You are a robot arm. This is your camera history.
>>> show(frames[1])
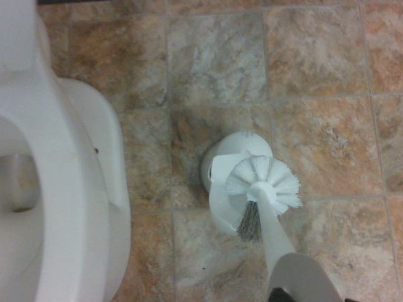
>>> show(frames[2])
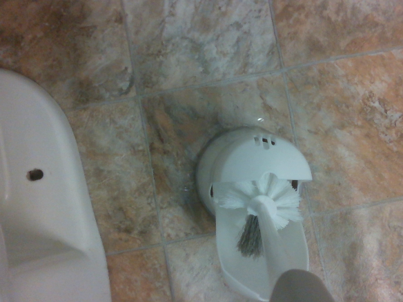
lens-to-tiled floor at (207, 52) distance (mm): 560
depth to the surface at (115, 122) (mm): 558
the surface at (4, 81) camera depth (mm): 543
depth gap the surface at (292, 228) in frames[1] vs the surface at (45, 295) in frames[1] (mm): 367
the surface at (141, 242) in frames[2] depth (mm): 547
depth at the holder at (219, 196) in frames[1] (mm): 645
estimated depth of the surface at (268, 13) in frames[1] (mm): 843
